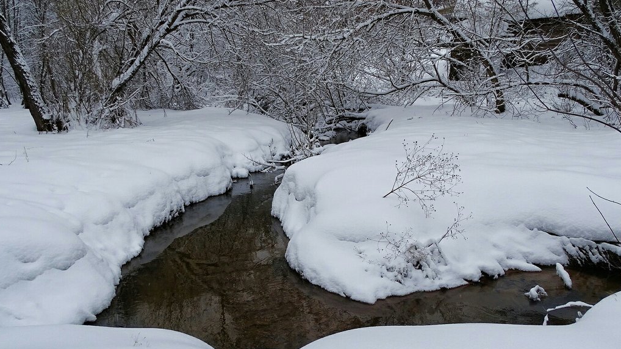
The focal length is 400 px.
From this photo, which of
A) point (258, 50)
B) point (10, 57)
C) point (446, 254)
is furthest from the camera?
point (258, 50)

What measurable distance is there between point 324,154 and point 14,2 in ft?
63.0

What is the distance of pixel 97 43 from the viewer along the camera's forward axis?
11075mm

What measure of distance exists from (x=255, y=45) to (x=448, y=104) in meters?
7.24

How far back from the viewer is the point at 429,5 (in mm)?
9910

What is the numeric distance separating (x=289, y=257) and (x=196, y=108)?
42.1 ft

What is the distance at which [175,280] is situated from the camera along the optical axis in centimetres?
532

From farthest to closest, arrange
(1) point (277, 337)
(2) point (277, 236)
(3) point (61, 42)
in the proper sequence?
1. (3) point (61, 42)
2. (2) point (277, 236)
3. (1) point (277, 337)

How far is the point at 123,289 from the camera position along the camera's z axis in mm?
5012

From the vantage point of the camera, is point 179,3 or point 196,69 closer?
point 179,3

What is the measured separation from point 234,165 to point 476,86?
244 inches

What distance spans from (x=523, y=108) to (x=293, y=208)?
834 centimetres

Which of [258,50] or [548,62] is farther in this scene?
[258,50]

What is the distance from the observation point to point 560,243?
5.16 metres

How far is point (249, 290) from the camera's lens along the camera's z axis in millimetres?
5070

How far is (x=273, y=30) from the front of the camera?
12.5 meters

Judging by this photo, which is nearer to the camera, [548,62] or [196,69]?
[548,62]

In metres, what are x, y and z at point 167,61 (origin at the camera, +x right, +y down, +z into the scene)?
(-5.24, -4.12, 14.49)

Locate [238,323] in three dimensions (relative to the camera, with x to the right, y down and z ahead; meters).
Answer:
(-0.80, 1.63, 4.42)

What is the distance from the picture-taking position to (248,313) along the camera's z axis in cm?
458

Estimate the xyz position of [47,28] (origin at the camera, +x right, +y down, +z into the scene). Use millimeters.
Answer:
(-9843, -5462, 14757)

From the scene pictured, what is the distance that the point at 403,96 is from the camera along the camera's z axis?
11.8 meters

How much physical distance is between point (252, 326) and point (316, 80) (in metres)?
7.77
